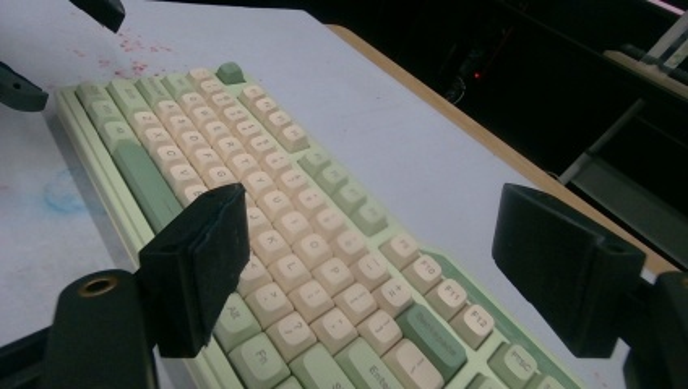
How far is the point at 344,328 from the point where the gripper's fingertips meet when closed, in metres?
0.080

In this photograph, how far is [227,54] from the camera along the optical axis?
0.395 meters

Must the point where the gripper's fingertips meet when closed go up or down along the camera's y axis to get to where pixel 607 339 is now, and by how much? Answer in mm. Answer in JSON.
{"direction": "down", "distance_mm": 23}

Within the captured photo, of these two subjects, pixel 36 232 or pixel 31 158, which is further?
pixel 31 158

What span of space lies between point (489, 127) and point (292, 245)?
1.852 m

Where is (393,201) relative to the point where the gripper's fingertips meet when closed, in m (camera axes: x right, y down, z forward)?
(0.034, 0.000, 0.188)

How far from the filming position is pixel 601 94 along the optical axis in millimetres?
1377

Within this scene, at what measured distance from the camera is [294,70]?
16.55 inches

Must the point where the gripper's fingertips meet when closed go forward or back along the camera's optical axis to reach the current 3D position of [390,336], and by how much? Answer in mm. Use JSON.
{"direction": "forward", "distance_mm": 59}

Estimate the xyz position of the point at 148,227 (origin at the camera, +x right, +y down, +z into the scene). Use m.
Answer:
(-0.102, 0.018, 0.184)

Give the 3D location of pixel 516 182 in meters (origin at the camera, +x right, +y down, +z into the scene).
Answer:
(0.195, -0.013, 0.395)

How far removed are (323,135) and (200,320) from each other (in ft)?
0.928

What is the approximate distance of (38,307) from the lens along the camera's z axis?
0.161 metres

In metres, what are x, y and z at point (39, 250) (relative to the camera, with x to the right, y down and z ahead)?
(-0.155, 0.029, 0.179)

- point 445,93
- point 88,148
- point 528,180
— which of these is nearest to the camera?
point 88,148

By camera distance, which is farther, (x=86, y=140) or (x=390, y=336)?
(x=86, y=140)

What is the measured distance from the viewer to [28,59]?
28.2 cm

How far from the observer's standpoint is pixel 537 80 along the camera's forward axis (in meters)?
1.598

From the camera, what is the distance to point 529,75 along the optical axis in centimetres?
162.8

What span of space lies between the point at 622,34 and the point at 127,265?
166.3 centimetres

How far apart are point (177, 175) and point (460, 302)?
6.86 inches

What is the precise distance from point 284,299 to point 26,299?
4.65 inches

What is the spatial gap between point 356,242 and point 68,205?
0.550ft

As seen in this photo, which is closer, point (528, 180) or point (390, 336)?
point (390, 336)

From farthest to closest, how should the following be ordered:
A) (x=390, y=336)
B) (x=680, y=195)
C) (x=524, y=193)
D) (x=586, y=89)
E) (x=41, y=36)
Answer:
(x=586, y=89) → (x=680, y=195) → (x=41, y=36) → (x=390, y=336) → (x=524, y=193)

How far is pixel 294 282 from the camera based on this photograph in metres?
0.179

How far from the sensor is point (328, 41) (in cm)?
52.5
